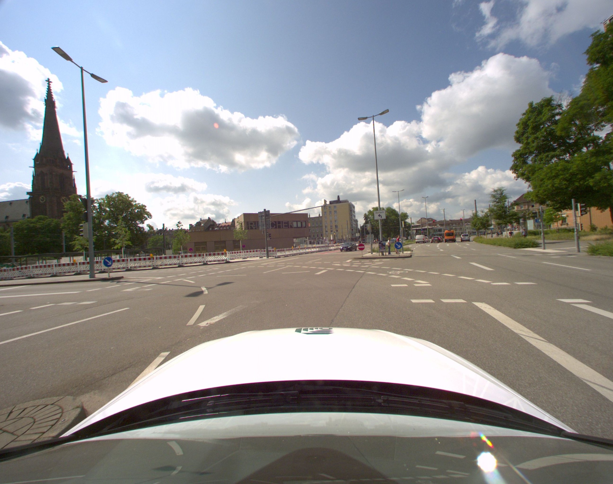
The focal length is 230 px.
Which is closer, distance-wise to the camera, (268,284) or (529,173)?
(268,284)

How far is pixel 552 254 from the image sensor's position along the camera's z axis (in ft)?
49.7

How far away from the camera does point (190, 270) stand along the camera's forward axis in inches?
624

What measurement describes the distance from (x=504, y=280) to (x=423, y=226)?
68.1 m

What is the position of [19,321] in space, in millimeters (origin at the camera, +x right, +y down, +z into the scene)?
(-6665, 1840, 5249)

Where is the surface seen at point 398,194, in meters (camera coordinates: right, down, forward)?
(7.10, -3.66, 18.51)

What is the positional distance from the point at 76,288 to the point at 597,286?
1855 cm

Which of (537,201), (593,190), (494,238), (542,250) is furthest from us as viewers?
(494,238)

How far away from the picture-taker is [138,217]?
68.8m

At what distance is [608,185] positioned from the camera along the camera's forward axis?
19.6 meters

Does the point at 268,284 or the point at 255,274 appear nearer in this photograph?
the point at 268,284

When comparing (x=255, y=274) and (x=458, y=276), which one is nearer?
(x=458, y=276)

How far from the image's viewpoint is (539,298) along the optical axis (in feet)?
17.2

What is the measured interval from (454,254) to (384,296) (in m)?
15.3

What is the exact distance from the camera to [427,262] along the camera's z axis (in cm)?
1356

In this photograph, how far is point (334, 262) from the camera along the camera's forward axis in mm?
16693

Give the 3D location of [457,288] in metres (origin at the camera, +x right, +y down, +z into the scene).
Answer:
(4.21, 1.37, 6.61)

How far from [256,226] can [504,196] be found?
3570 cm

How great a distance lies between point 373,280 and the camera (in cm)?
853

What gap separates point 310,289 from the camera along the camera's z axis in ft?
24.2

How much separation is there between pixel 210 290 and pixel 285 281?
9.00 ft

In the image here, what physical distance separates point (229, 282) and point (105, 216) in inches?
3103

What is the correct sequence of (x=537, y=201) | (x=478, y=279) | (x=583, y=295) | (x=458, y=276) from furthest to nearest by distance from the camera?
(x=537, y=201), (x=458, y=276), (x=478, y=279), (x=583, y=295)
